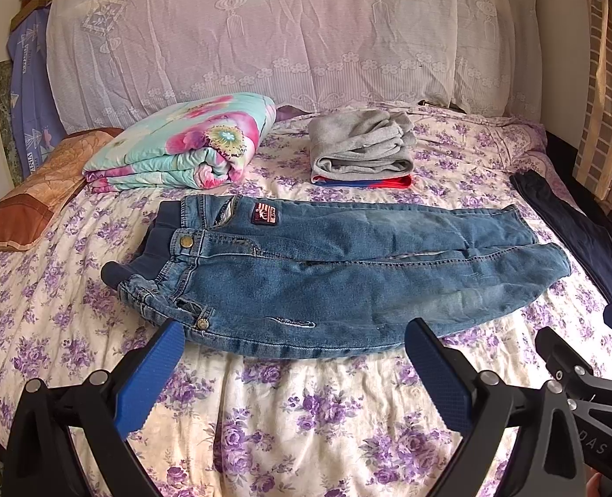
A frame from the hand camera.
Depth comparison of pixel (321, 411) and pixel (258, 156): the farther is pixel (258, 156).
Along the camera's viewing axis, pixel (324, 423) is 199 millimeters out.
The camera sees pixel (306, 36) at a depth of 632 millimeters.
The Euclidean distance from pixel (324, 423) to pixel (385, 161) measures 474 millimeters.
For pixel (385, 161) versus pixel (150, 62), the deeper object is pixel (150, 62).
